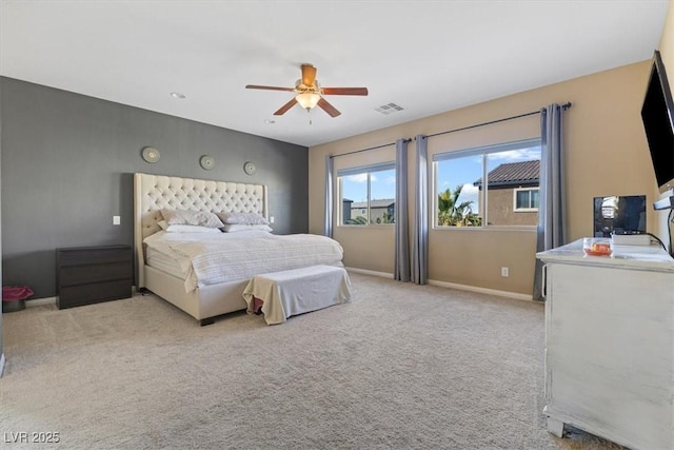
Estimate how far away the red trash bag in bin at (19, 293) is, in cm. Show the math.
Endpoints: (2, 294), (33, 293)
Real size ~ 34.6 cm
Size in the image = sqrt((33 - 2)**2 + (294 - 293)**2) = 31 px
Focal length ~ 300 px
Distance from the camera = focal length * real size / size in the image = 300 * 34.6 / 31 = 334.8 cm
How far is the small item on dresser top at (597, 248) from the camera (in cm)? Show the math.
Endpoints: (582, 246), (612, 246)
Real size ~ 14.0 cm
Size in the image = 612 - 582 = 30 px
Distance from the camera = focal length * real size / size in the image = 300 * 14.0 / 30 = 140.0 cm
